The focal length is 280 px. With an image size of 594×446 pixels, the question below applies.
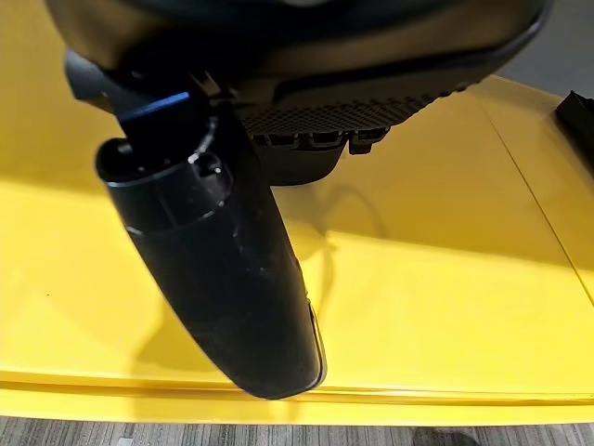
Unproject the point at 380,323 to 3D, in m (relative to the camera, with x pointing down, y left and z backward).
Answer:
(0.055, -0.049, -0.164)

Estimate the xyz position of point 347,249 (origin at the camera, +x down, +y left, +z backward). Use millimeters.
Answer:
(12, -34, -189)

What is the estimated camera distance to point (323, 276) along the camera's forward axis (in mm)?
174

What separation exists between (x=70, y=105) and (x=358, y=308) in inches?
9.87

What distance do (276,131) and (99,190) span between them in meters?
0.148

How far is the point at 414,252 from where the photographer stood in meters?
0.200

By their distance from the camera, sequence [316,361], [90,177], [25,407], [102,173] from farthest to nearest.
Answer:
[90,177] → [25,407] → [316,361] → [102,173]

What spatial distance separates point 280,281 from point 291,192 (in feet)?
0.482

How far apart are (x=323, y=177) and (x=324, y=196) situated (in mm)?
16

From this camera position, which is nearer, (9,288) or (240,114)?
(240,114)

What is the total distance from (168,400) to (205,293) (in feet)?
0.330

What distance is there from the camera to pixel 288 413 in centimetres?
13.1

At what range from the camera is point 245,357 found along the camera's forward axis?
0.068m

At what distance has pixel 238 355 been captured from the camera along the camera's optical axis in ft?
0.221

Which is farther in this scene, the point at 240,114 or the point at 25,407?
the point at 25,407

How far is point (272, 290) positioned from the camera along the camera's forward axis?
0.062 m

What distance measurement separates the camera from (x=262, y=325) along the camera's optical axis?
0.210 ft

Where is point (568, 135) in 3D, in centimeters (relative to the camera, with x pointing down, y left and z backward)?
(-13.3, -37.4, -37.8)

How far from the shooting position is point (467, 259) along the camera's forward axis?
0.207 m

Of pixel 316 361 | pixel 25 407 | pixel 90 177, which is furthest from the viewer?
pixel 90 177

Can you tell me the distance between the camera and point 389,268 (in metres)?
0.188

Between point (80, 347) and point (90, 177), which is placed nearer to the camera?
point (80, 347)

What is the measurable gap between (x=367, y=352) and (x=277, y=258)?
0.385 ft
